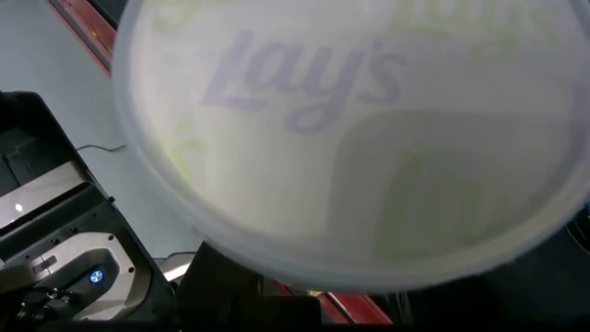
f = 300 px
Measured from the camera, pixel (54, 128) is forty-nine centimetres away.
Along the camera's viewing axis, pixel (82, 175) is forty-seven centimetres out.
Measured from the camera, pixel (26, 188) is forty-four centimetres away.
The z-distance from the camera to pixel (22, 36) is one hundred seventy-two centimetres.
